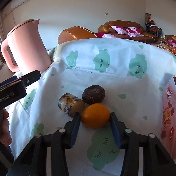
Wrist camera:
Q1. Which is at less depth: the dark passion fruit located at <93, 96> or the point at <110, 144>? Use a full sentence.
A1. Measured from the camera, the closer of the dark passion fruit located at <93, 96> and the point at <110, 144> is the point at <110, 144>.

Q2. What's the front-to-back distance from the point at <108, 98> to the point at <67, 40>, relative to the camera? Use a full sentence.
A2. Along the depth axis, the point at <67, 40> lies beyond the point at <108, 98> by 1006 millimeters.

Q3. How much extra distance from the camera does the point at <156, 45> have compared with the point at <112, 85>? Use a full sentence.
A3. The distance from the camera to the point at <156, 45> exceeds that to the point at <112, 85> by 941 millimeters.

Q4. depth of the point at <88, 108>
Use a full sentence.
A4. From the lens, the point at <88, 108> is about 108 millimeters away.

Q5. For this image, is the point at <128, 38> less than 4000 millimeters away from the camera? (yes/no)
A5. Yes.

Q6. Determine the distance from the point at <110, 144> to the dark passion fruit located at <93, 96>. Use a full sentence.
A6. The actual distance between the point at <110, 144> and the dark passion fruit located at <93, 96> is close to 76 millimeters.

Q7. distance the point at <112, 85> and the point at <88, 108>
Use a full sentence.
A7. The straight-line distance between the point at <112, 85> and the point at <88, 108> is 77 millimeters.

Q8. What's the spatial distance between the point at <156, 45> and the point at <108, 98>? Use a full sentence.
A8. Measured in 3D, the distance from the point at <156, 45> to the point at <108, 98> is 1877 millimeters.

